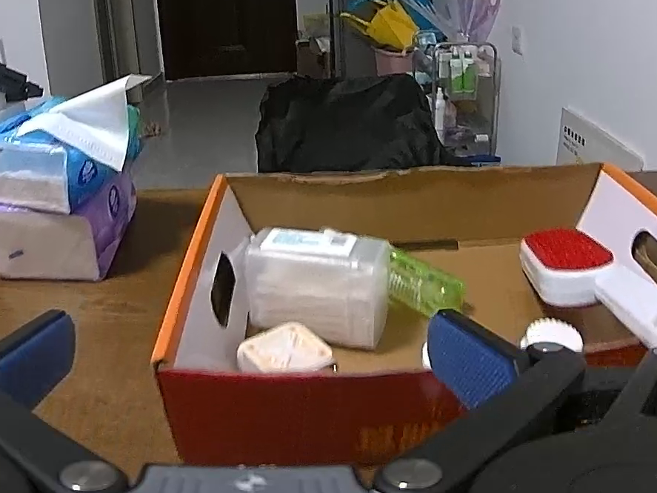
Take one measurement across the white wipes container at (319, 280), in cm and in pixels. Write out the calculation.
Real span ≈ 8.8 cm
Edges: (245, 272), (387, 296)
Apparent span = √((387 − 245)² + (296 − 272)²) = 144 px
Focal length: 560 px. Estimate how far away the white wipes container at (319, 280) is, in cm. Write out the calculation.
Depth = focal length × real span ÷ apparent span = 560 × 8.8 ÷ 144 = 34.2 cm
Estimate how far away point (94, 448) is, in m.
0.265
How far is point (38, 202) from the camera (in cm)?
40.2
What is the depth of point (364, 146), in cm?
152.0
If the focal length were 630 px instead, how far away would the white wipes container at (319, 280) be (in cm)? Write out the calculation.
Depth = focal length × real span ÷ apparent span = 630 × 8.8 ÷ 144 = 38.5 cm
